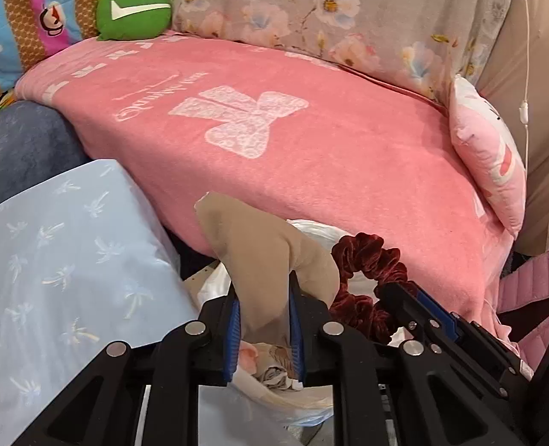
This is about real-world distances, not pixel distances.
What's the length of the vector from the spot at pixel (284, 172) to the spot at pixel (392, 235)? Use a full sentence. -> The straight-line distance between the spot at pixel (284, 172) and the spot at pixel (392, 235) is 18.9 cm.
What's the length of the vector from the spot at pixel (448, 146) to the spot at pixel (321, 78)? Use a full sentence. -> The straight-line distance between the spot at pixel (448, 146) and the spot at pixel (321, 78) is 41.1 cm.
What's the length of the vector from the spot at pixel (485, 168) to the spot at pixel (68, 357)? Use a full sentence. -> The straight-line distance between the spot at pixel (485, 168) and the spot at pixel (68, 357) is 82.8 cm.
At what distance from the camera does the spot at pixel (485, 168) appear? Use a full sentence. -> In camera coordinates, the spot at pixel (485, 168) has a depth of 46.4 cm.
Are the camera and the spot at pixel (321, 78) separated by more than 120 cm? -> No
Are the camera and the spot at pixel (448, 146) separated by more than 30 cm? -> Yes
